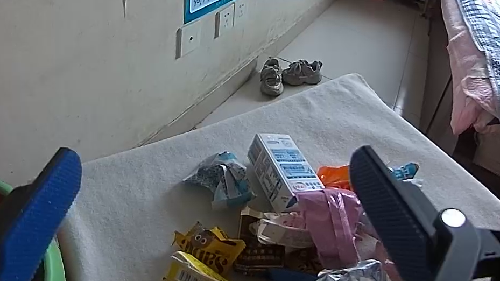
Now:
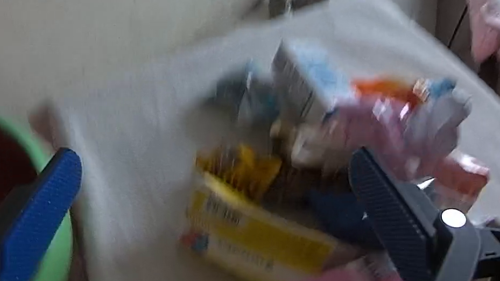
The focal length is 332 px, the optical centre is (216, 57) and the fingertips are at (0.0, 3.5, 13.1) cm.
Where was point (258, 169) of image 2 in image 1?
[227, 247]
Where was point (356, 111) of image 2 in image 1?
[315, 199]
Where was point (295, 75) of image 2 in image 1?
[266, 164]
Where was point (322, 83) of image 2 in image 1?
[289, 172]
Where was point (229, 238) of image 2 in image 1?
out of view
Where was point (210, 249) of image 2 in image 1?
out of view
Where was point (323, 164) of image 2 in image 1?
[284, 243]
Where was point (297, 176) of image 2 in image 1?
[261, 254]
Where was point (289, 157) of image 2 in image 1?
[255, 236]
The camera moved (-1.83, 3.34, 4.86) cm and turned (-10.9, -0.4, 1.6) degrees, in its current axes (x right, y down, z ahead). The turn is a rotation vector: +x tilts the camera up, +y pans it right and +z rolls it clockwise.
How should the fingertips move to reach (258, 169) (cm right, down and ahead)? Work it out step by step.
Match in image 1: (227, 247)
Lens distortion: large, but it mostly cancels out here
Without the rotation = (227, 247) rotated by (10.9, 0.4, -1.6) degrees = (232, 170)
Disparity in x = 232 − 258 = -26 px
Pixels from centre = 232 − 216 = 16 px
Depth = (focal length × move right − pixels from centre × move ahead) ÷ disparity = (332 × (-1.83) − 16 × 4.86) ÷ (-26) = (-607.56 − 77.76) ÷ (-26) = -685.32 ÷ (-26) = 26.4 cm
Right of the camera ≈ 3.5 cm
Down from the camera ≈ 9.4 cm
Offset = (right, down, depth) − fingertips = (3.5, 9.4, 26.4) − (0.0, 3.5, 13.1) = (3.5, 5.9, 13.3) cm
Between the fingers? no
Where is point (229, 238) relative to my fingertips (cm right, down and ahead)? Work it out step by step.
Match in image 1: out of view, so can't triangulate
Depth by eye ≈ 22.5 cm
Right of the camera ≈ 1.0 cm
Down from the camera ≈ 13.8 cm
Offset = (right, down, depth) − fingertips = (1.0, 13.8, 22.5) − (0.0, 3.5, 13.1) = (1.0, 10.3, 9.4) cm
Between the fingers? no
